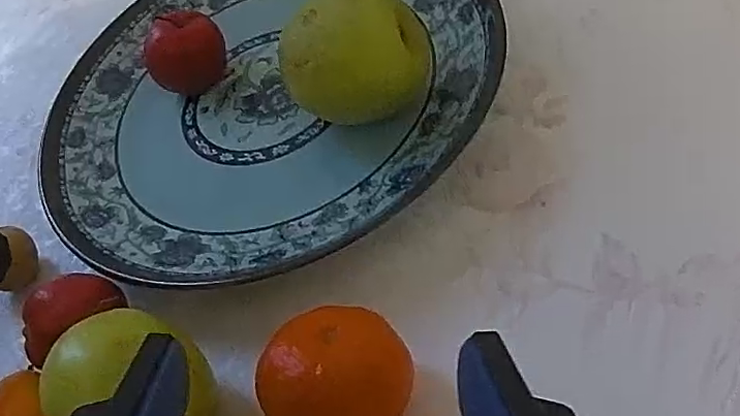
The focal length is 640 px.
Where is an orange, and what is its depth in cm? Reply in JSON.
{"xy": [335, 377], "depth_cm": 13.3}
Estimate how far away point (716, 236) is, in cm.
14.8
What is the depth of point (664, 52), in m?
0.190
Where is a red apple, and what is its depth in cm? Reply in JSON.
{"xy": [184, 51], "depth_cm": 22.6}
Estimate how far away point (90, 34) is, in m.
0.313
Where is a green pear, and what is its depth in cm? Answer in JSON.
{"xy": [355, 53], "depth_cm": 18.0}
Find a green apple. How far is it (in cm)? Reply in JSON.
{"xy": [86, 369], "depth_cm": 13.6}
